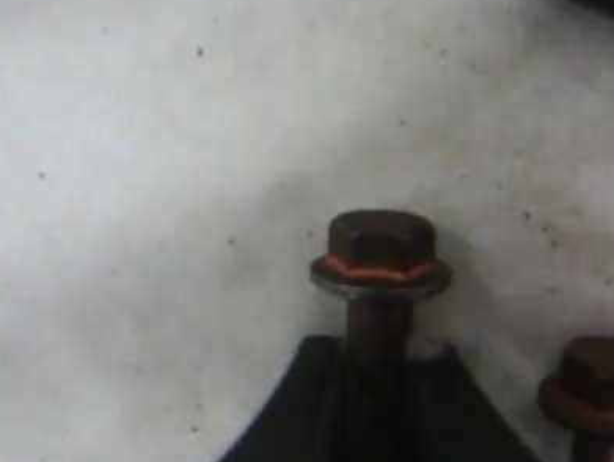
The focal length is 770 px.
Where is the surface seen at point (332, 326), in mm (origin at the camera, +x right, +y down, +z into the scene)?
(4, 15, 121)

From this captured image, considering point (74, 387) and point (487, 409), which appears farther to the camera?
point (74, 387)

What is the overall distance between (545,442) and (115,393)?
0.220 feet

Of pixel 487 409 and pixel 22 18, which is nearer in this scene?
pixel 487 409

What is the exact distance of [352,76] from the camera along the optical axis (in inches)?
4.51

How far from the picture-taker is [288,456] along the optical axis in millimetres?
83

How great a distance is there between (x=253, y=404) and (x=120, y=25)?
0.202ft

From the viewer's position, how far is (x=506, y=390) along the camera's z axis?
12.0cm

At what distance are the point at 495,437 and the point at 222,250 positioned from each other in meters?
0.053

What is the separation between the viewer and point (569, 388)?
0.110 m

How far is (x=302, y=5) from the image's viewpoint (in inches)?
4.48

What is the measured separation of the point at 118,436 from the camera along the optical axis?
0.128 meters

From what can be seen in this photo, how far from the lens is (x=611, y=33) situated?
0.358 ft

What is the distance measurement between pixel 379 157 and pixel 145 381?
0.051m

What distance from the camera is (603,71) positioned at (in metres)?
0.110

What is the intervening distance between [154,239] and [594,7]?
0.073 m

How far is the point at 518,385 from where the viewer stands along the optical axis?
11.9cm

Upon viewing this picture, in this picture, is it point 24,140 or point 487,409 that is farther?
point 24,140

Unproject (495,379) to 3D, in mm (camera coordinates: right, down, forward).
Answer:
(29, 23, 120)

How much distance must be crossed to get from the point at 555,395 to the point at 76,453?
0.075 meters

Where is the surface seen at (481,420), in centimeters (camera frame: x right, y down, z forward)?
(2.0, 2.1, 8.9)
